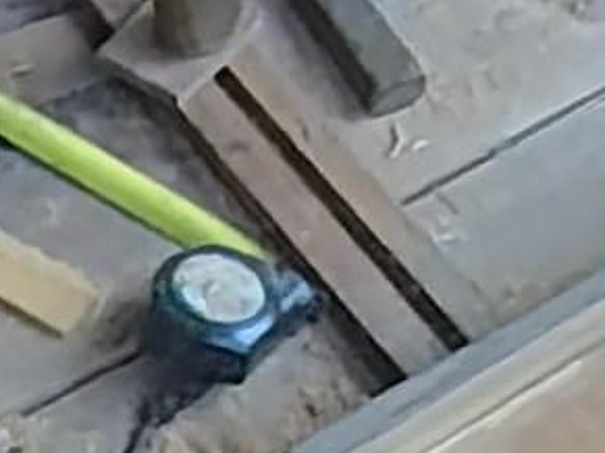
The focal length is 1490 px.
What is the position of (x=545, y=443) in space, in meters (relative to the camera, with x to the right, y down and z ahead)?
(0.099, 0.089, 0.614)

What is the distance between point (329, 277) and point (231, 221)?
6.2 cm

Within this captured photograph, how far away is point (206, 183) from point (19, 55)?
4.81 inches

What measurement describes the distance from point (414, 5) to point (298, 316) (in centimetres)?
21.7

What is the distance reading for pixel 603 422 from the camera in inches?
24.44

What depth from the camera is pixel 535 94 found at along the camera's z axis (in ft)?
2.539

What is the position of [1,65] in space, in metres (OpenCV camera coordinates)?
(-0.153, -0.082, 0.748)

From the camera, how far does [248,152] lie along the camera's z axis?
0.712m

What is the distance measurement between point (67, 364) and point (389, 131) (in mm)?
207

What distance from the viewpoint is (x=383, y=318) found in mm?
665

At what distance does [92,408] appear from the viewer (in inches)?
25.19

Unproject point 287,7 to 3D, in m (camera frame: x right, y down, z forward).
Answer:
(-0.008, -0.115, 0.785)

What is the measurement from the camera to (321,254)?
683 mm

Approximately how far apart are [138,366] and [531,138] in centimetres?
23.9

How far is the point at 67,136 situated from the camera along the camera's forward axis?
0.726 meters

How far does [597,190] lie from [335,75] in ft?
0.473

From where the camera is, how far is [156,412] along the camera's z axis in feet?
2.098

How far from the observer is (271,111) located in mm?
743
